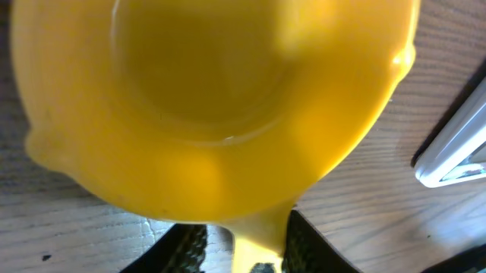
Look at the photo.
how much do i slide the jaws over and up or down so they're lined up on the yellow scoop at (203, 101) 0.4 inches left, 2.0 inches up
